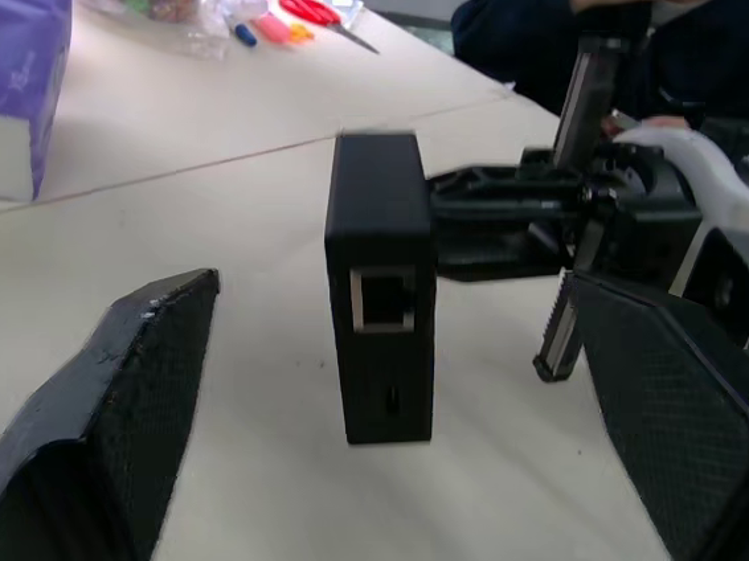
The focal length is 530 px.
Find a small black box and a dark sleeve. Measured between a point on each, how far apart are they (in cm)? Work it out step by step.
Small black box: pixel (379, 233), depth ≈ 10.0 cm
Dark sleeve: pixel (502, 31), depth ≈ 71.8 cm
Difference in the image plane ≈ 36.2 cm
Depth difference = 71.8 − 10.0 = 61.8 cm
Distance = √(difference in the image plane² + depth difference²) = √(36.2² + 61.8²) = 71.6 cm
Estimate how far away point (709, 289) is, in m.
0.13
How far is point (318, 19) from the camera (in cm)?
63.3
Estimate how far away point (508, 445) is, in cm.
22.6
